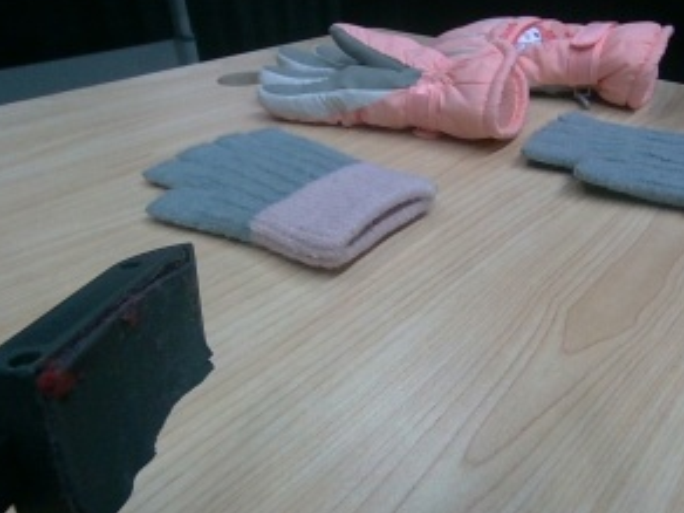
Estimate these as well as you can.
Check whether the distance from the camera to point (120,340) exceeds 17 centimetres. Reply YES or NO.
NO
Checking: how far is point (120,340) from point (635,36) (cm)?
41.7 centimetres
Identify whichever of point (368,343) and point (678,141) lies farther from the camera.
Point (678,141)
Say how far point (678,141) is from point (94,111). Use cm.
42.2 centimetres
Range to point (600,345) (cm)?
17.4 centimetres
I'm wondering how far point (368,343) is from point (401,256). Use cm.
5.6 centimetres
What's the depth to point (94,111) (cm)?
42.2 centimetres
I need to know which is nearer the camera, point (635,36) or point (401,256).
Point (401,256)
